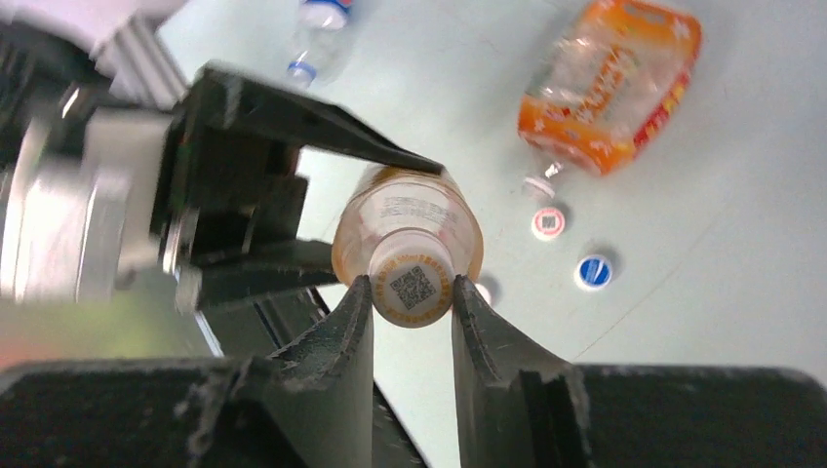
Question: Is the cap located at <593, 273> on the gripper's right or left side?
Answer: right

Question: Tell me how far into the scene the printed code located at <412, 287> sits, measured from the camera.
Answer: 13.8 centimeters

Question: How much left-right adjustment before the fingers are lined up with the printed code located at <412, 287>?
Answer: left: 0.1 centimeters

